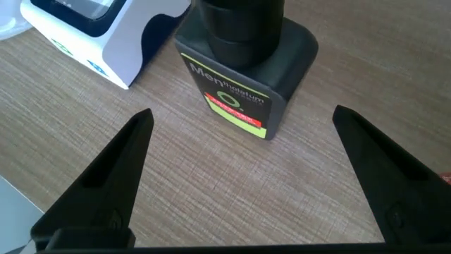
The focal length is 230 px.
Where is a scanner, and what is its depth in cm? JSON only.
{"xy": [99, 28], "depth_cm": 16.8}
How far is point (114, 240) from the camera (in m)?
0.06
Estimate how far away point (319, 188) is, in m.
0.18
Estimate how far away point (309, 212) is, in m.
0.17
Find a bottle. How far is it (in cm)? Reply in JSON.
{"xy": [243, 63], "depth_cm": 9.2}
